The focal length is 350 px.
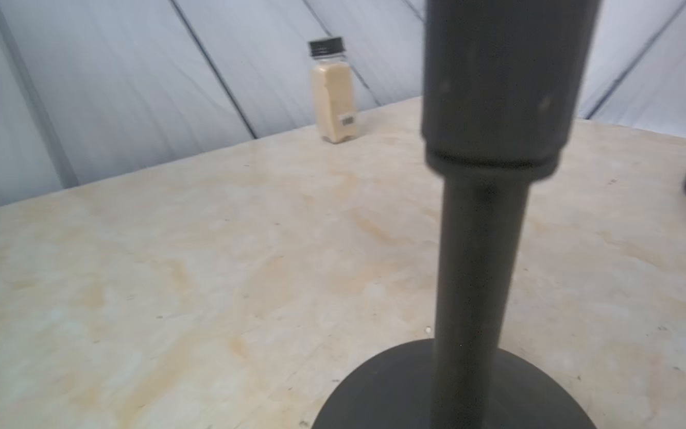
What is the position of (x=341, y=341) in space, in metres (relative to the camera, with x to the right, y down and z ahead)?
(0.000, 0.064, 0.181)

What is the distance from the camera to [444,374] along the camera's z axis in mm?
82

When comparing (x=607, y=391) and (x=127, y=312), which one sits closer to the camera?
(x=607, y=391)

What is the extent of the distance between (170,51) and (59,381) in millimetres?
385

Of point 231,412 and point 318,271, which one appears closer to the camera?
point 231,412

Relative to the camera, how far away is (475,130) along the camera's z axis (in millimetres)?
50

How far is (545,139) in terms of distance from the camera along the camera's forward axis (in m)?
0.049

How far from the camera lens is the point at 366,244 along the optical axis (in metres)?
0.258

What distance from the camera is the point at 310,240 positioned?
0.274 metres

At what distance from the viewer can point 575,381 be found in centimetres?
13.6

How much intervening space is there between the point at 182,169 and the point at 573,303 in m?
0.427

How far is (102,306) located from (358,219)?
182 millimetres

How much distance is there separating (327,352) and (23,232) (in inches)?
12.91

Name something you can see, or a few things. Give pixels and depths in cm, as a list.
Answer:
- pole (478, 290): 6.6 cm

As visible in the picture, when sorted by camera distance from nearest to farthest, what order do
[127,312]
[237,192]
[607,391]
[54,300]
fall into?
[607,391] → [127,312] → [54,300] → [237,192]

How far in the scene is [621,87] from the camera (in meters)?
0.423

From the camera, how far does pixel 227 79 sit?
0.512 metres

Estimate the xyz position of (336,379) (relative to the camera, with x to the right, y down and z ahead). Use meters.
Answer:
(-0.003, 0.075, 0.161)
